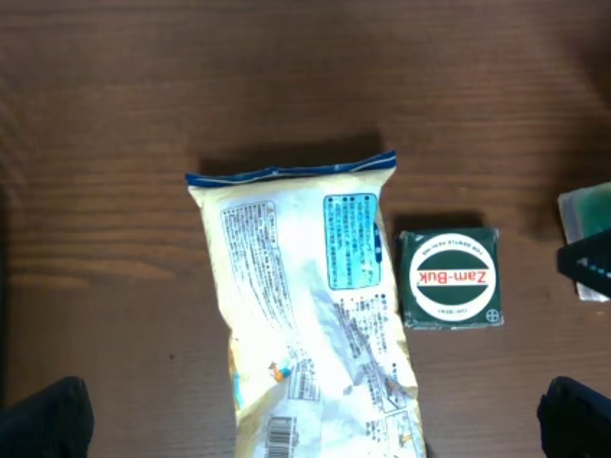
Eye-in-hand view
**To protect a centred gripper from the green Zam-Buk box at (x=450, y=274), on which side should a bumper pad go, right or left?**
right

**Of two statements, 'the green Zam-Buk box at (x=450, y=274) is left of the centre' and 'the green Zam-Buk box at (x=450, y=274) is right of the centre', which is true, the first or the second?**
the second

